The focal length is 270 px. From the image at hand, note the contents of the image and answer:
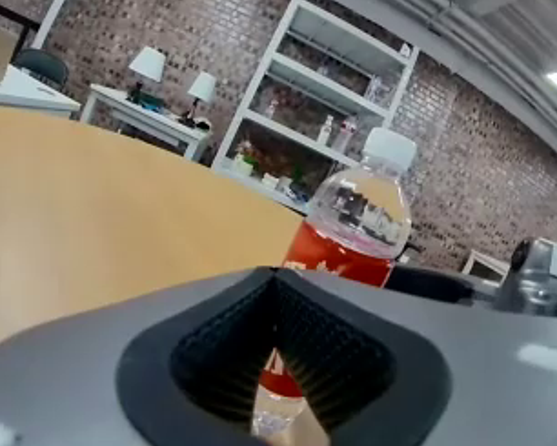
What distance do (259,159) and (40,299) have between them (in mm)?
1800

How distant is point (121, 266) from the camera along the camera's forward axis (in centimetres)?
30.2

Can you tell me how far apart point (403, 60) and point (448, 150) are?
4.381ft

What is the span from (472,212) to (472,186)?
297 mm

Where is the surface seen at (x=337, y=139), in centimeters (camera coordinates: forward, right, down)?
(189.6, 43.7, -59.0)

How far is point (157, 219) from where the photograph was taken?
0.455 metres

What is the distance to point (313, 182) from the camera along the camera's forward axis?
2488mm

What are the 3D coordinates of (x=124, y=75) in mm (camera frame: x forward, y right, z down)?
(1973, -1399, -1232)

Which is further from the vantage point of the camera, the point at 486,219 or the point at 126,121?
the point at 486,219

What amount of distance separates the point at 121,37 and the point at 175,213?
7.900ft

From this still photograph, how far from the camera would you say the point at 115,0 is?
1.697m

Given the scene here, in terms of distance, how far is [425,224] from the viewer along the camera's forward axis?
2769 millimetres

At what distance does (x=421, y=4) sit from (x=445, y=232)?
232.9cm

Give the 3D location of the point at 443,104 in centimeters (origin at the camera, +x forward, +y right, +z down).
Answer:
(235.7, 170.6, -109.3)

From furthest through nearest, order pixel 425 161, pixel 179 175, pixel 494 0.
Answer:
pixel 425 161, pixel 494 0, pixel 179 175

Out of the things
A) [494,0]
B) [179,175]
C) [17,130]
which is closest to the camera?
[17,130]

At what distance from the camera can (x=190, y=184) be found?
0.723 meters

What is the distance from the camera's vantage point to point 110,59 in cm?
189.9

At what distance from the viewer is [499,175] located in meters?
2.710

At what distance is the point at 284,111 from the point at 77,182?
2.102m

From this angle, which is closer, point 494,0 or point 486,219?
point 494,0

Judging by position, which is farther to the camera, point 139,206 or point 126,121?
point 126,121

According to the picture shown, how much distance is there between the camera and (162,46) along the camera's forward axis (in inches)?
75.75
